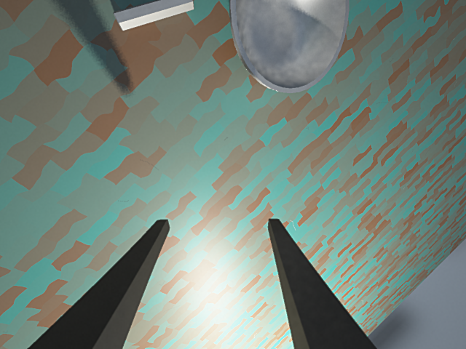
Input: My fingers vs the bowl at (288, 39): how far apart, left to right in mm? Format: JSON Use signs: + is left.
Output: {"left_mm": -51}
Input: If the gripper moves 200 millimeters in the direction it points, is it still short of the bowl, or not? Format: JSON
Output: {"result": false}
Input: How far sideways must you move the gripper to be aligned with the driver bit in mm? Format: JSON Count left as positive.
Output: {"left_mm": 38}
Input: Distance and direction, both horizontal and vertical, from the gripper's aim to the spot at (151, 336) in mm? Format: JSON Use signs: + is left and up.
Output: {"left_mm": 81, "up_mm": -172}
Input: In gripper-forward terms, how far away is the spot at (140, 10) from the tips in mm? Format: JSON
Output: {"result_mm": 46}
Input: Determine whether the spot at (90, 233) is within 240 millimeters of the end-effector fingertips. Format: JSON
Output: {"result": true}
